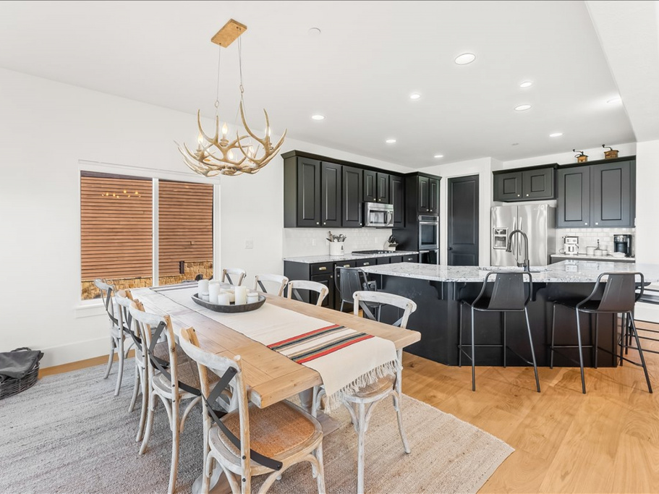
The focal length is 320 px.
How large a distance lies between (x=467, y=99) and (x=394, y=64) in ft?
3.74

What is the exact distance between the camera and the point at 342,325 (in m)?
1.86

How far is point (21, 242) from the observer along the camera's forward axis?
9.52 ft

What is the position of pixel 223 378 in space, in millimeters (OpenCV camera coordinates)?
(-361, 446, 1085)

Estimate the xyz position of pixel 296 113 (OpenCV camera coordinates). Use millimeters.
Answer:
(-395, -1571, 3785)

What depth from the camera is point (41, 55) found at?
257 cm

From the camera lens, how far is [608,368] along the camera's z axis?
9.85 feet

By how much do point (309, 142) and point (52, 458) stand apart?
177 inches

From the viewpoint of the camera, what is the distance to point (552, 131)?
4.48 metres

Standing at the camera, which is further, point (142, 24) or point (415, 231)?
point (415, 231)

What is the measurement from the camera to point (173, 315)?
2.04 metres

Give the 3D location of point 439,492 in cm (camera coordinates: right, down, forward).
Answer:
(54, 121, 159)

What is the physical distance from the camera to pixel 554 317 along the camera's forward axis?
300 cm

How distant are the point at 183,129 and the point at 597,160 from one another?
6.13 m

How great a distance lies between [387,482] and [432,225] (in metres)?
5.50

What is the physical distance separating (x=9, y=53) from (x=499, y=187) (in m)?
6.82

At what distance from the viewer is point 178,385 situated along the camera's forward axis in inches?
63.4

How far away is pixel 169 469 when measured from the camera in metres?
1.74

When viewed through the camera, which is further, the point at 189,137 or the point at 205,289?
the point at 189,137

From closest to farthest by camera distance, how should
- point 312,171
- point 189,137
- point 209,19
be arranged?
point 209,19 < point 189,137 < point 312,171

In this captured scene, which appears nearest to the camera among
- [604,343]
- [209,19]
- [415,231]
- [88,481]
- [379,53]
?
[88,481]

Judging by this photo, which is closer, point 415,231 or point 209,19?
point 209,19

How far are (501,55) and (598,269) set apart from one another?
7.60 ft
